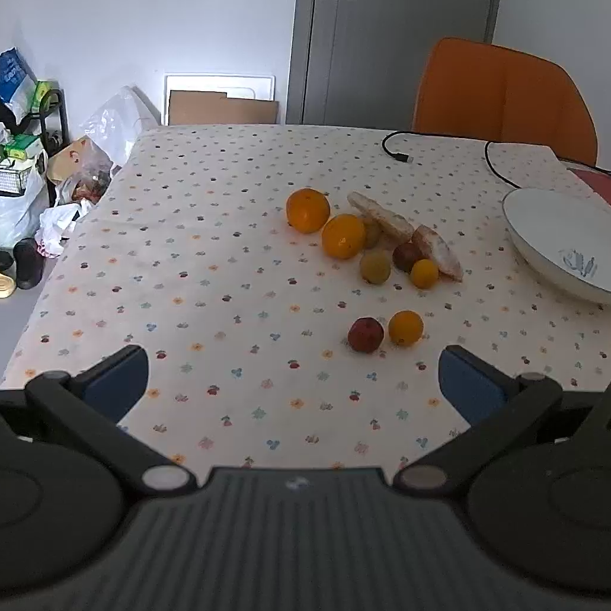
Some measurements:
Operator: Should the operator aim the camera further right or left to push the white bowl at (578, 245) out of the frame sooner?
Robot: left
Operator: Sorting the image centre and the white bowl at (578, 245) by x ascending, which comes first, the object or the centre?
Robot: the centre
